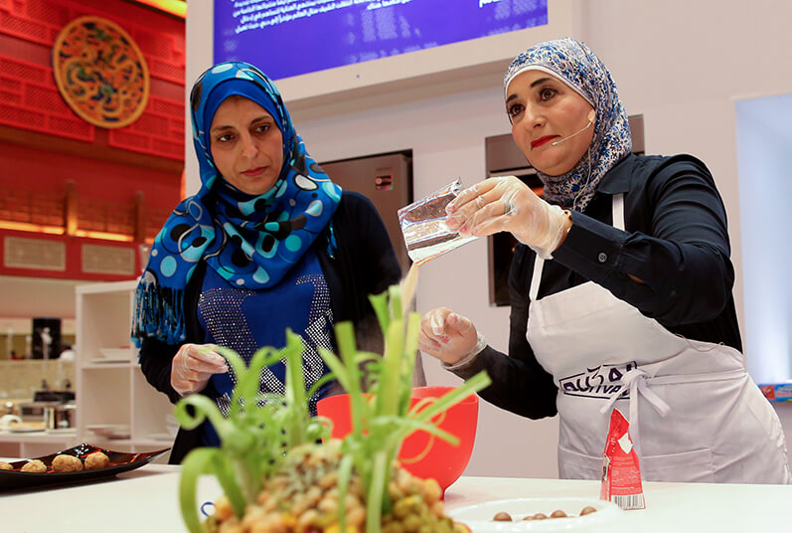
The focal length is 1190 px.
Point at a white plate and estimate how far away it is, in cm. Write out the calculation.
Pixel: (532, 507)
Endpoints: (448, 515), (621, 513)
Apparent size = √((621 - 448)² + (515 - 513)²) = 173 px
Real size ≈ 25.6 cm
Depth = focal length · real size / apparent size = 1190 · 25.6 / 173 = 176.1 cm
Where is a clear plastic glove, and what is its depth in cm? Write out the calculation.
Pixel: (509, 214)
Endpoints: (451, 202), (567, 229)
Apparent size = √((567 - 451)² + (229 - 202)²) = 119 px
Real size ≈ 21.7 cm
Depth = focal length · real size / apparent size = 1190 · 21.7 / 119 = 217.0 cm
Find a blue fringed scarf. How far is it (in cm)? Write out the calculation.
Pixel: (234, 213)
Endpoints: (168, 342), (285, 107)
Apparent size = √((285 - 168)² + (342 - 107)²) = 263 px
Real size ≈ 66.2 cm
Depth = focal length · real size / apparent size = 1190 · 66.2 / 263 = 299.5 cm
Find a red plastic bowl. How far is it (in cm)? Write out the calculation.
Pixel: (421, 443)
Endpoints: (316, 407), (471, 446)
Apparent size = √((471 - 316)² + (446 - 407)²) = 160 px
Real size ≈ 26.4 cm
Depth = focal length · real size / apparent size = 1190 · 26.4 / 160 = 196.3 cm
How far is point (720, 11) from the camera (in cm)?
352.1
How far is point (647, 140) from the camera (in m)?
3.61
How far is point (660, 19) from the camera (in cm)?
362.4
